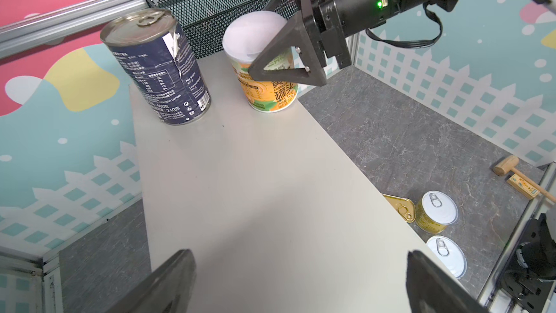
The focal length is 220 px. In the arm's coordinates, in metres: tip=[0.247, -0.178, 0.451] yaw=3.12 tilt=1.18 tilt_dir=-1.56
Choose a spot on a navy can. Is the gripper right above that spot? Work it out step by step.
Navy can: pixel (157, 68)
Going straight down, the gripper lands at: (305, 297)
Error right in the image: about -0.148 m
Error up in the image: about 0.183 m
Image right, in the arm's axes = (cos(yaw), sin(yaw)) = (cos(3.12), sin(3.12)) = (-1.000, 0.022)
Image up, in the arm's axes = (-sin(yaw), cos(yaw)) = (-0.022, -1.000)
Move = error right * image right + error up * image up = -0.148 * (-1.000, 0.022) + 0.183 * (-0.022, -1.000) = (0.144, -0.186) m
Goal = tip + move = (0.247, -0.178) + (0.144, -0.186) = (0.391, -0.364) m
Distance to move = sqrt(0.144^2 + (-0.186)^2) = 0.235 m
Lined up (within 0.02 m)? 0.235 >= 0.02, so no
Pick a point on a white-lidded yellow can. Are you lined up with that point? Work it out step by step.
White-lidded yellow can: pixel (269, 94)
Going straight down, the gripper lands at: (305, 297)
Error right in the image: about -0.035 m
Error up in the image: about 0.190 m
Image right, in the arm's axes = (cos(yaw), sin(yaw)) = (cos(3.12), sin(3.12)) = (-1.000, 0.022)
Image up, in the arm's axes = (-sin(yaw), cos(yaw)) = (-0.022, -1.000)
Move = error right * image right + error up * image up = -0.035 * (-1.000, 0.022) + 0.190 * (-0.022, -1.000) = (0.031, -0.191) m
Goal = tip + move = (0.247, -0.178) + (0.031, -0.191) = (0.278, -0.369) m
Distance to move = sqrt(0.031^2 + (-0.191)^2) = 0.193 m
Lined up (within 0.02 m)? 0.193 >= 0.02, so no
